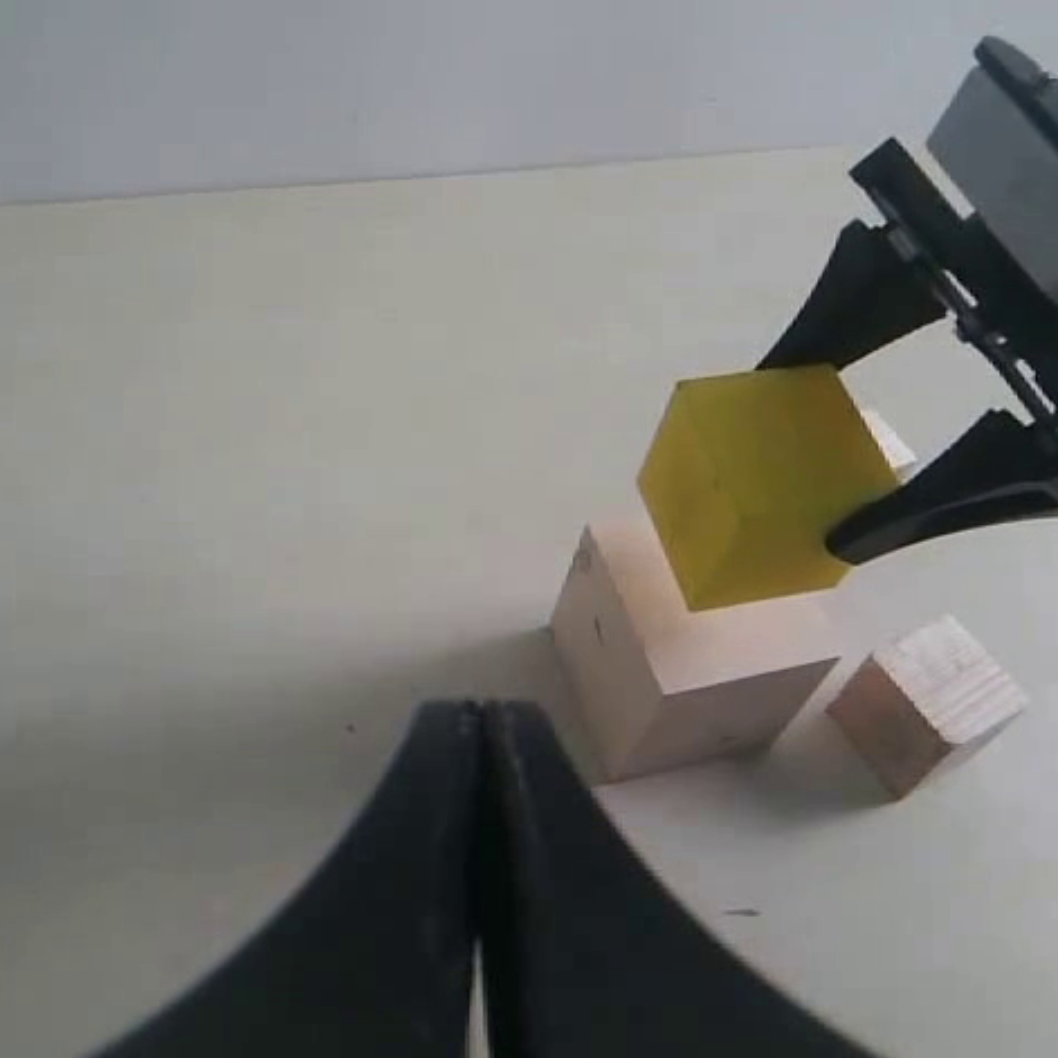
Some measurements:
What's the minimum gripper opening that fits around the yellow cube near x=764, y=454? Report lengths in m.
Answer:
0.082 m
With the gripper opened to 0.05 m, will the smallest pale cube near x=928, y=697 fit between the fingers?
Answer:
no
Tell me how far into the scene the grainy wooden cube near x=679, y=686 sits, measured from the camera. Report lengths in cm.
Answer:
40.6 cm
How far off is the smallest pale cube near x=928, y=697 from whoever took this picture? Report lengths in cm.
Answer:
45.7 cm
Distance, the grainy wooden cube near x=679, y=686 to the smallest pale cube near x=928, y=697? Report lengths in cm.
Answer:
12.3 cm
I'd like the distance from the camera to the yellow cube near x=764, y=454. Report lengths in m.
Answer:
0.359 m
